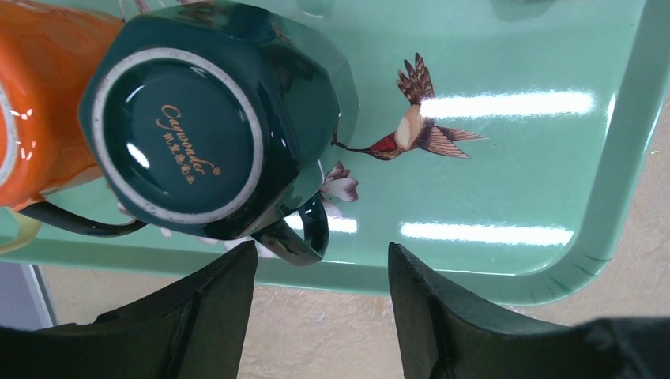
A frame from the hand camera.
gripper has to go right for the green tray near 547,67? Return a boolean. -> True
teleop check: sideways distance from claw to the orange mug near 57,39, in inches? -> Left: 4.2 in.
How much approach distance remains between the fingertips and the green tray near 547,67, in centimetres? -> Approximately 8.2 cm.
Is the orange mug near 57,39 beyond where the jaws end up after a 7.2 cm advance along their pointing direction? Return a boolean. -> False
